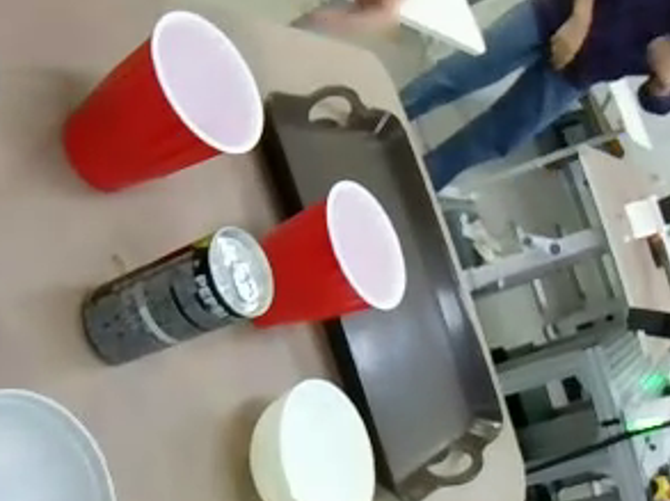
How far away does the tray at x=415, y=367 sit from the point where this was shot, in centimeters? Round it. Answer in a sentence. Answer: In camera coordinates, the tray at x=415, y=367 has a depth of 87 cm.
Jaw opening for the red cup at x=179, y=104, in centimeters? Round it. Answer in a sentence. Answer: The true width of the red cup at x=179, y=104 is 8 cm.
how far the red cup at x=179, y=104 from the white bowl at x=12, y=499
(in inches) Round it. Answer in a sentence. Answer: The real-world distance between the red cup at x=179, y=104 and the white bowl at x=12, y=499 is approximately 10 in.
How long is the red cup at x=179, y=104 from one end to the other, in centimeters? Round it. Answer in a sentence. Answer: Based on the photo, the length of the red cup at x=179, y=104 is estimated at 14 cm.
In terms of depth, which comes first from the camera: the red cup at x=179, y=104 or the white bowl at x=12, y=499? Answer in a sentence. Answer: Between the red cup at x=179, y=104 and the white bowl at x=12, y=499, the one closer to the camera is the white bowl.
